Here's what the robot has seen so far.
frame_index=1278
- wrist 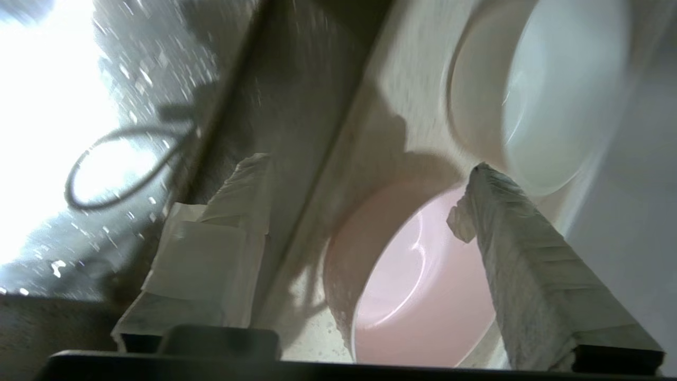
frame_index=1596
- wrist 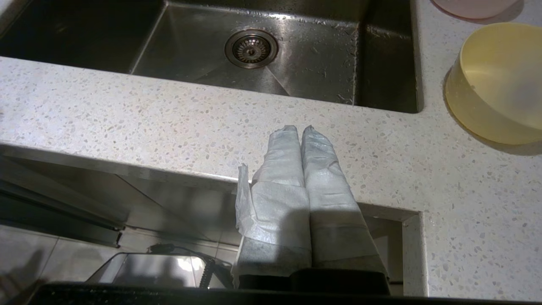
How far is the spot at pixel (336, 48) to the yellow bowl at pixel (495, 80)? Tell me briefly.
About 13.3 inches, straight-line.
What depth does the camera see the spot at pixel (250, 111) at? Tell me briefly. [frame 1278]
11.5 inches, roughly.
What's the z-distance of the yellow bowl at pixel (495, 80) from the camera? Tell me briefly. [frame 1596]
It's about 10.5 inches away.
